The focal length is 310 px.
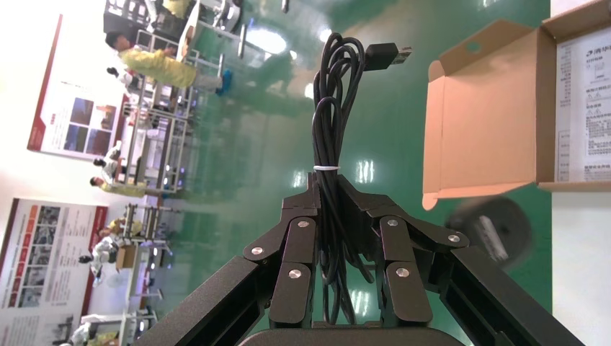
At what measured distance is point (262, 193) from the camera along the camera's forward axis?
2.984 m

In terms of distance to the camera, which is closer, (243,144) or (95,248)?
(243,144)

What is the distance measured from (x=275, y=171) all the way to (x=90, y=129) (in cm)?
426.6

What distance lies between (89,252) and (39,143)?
1927 mm

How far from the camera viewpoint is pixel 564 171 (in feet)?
1.451

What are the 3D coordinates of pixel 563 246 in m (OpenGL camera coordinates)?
(0.358, -0.098, -0.433)

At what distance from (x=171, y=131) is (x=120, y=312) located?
10.607 feet

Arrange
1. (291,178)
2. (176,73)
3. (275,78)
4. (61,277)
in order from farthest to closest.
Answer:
1. (61,277)
2. (176,73)
3. (275,78)
4. (291,178)

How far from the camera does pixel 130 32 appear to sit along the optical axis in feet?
16.111

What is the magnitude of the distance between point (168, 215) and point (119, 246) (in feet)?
3.722

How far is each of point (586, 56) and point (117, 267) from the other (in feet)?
19.355

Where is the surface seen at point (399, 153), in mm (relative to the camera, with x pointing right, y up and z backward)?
(507, 125, -1709)

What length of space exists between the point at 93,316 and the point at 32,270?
1180 mm

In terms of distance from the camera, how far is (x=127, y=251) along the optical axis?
16.787 ft

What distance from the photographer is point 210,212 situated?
4.109 metres

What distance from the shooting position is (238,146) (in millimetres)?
3768

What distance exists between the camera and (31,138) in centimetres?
490.9

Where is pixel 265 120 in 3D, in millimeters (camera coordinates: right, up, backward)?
(-427, 587, -3282)

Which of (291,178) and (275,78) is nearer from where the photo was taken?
(291,178)

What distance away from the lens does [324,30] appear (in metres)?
2.659

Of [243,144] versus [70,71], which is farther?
[70,71]

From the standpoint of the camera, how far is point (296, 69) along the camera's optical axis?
2.946 metres

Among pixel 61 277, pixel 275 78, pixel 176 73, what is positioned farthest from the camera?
pixel 61 277
